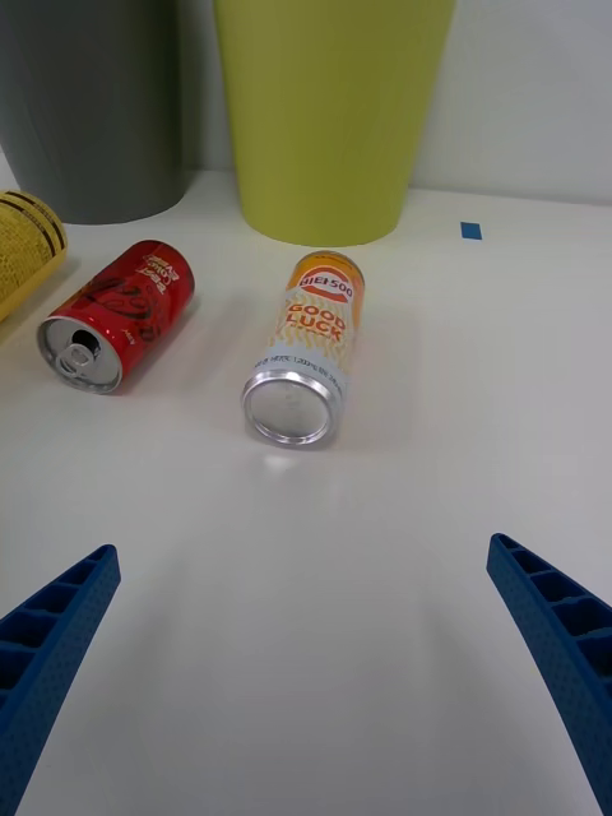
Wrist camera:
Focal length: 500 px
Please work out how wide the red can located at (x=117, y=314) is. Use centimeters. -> 5.2 cm
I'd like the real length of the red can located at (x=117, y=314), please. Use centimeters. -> 11.1 cm
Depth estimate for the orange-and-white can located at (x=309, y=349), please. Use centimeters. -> 25.1 cm
